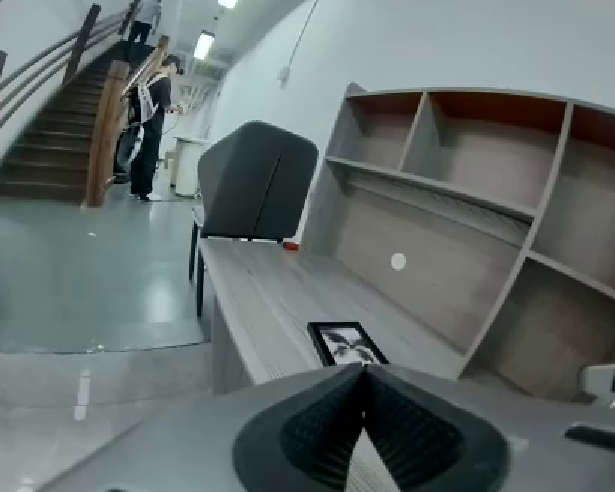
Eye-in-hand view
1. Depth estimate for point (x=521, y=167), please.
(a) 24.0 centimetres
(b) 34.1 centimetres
(b)
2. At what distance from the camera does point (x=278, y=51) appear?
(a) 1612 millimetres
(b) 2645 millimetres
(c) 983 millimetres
(a)
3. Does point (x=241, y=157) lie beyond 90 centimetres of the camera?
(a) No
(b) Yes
(a)
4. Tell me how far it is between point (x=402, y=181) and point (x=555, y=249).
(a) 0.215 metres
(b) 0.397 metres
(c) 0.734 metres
(b)
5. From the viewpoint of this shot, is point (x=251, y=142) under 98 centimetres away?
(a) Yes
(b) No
(a)
